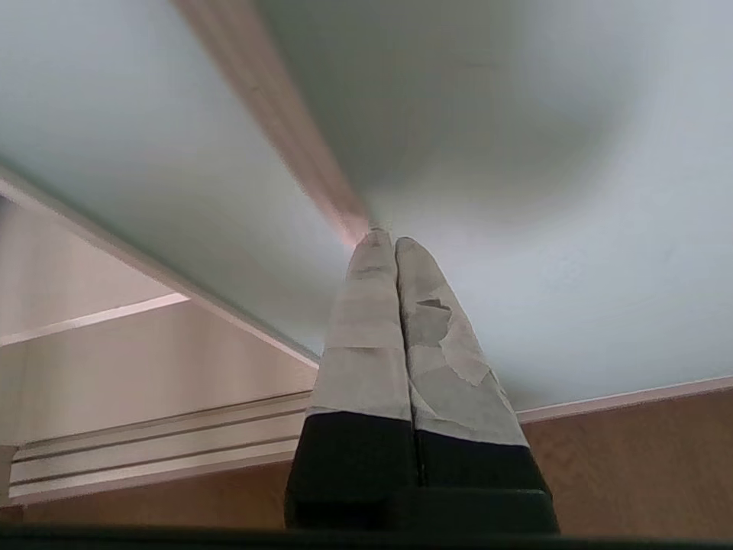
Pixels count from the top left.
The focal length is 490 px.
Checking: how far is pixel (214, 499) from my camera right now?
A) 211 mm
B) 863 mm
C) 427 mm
B
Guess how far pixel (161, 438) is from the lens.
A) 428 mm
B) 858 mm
B
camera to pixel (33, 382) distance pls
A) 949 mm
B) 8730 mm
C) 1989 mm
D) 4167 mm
A
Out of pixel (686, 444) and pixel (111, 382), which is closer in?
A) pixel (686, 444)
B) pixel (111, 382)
A
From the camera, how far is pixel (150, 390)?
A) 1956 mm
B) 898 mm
B
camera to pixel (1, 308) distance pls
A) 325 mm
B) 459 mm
B
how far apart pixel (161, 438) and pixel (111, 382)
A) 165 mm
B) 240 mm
A
